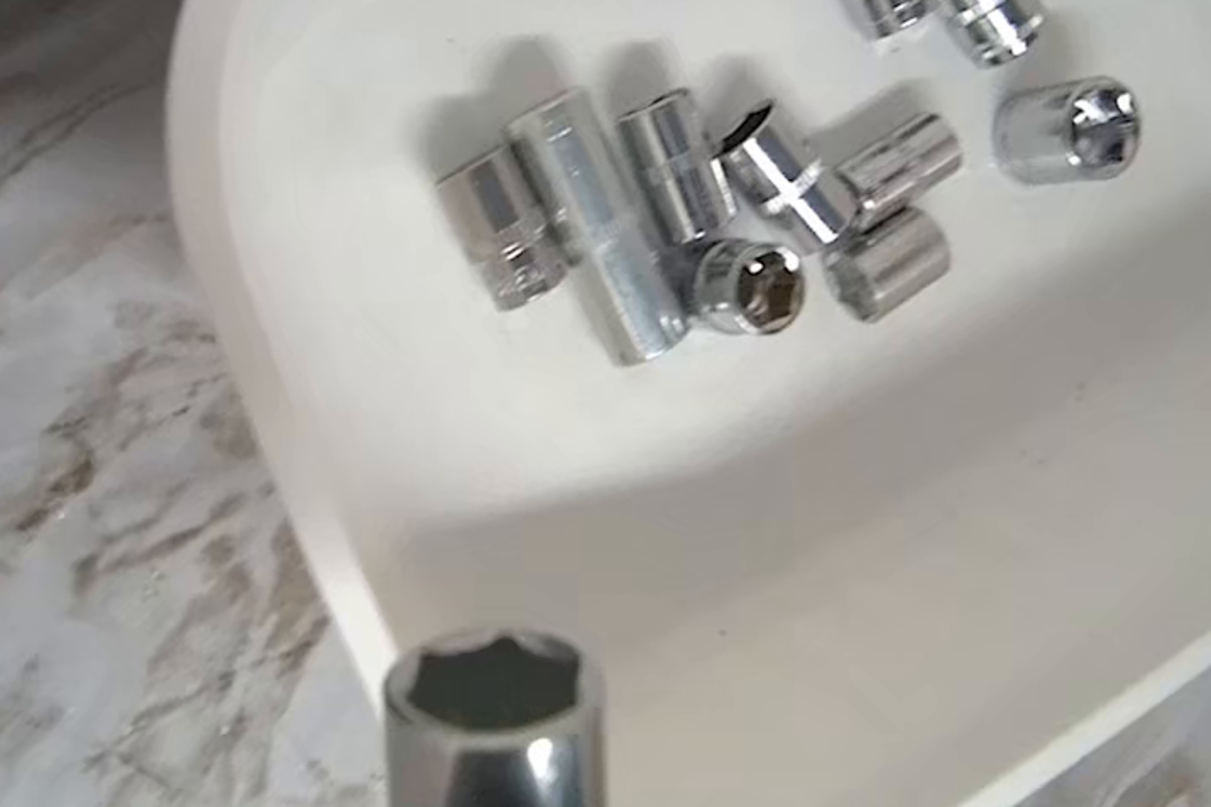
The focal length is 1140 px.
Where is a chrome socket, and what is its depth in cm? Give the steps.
Position in the image: (677, 166)
Endpoints: (650, 103), (706, 238)
Apparent size = sqrt((706 - 650)^2 + (238 - 103)^2) = 146 px
True size ≈ 2.6 cm
Distance = focal length * true size / apparent size = 1140 * 2.6 / 146 = 20.3 cm
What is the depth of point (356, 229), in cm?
20.4
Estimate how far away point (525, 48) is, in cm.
21.2
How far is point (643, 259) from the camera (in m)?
0.21
